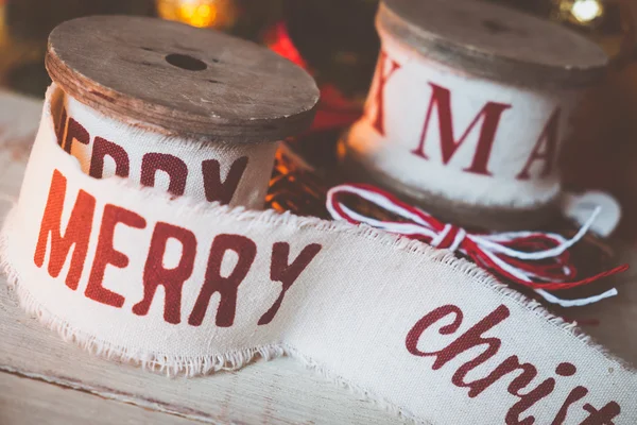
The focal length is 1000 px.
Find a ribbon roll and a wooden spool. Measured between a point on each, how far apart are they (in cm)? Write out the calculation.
Ribbon roll: pixel (164, 157), depth ≈ 23.9 cm
Wooden spool: pixel (179, 78), depth ≈ 24.3 cm
Offset in the image plane ≈ 2.0 cm
Depth offset = 24.3 - 23.9 = 0.4 cm
Distance = √(offset in the image plane² + depth offset²) = √(2.0² + 0.4²) = 2.0 cm
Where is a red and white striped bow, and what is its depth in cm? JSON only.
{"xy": [483, 248], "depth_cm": 28.3}
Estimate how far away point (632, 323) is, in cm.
29.4
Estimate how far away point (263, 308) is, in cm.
24.5
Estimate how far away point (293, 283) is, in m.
0.246
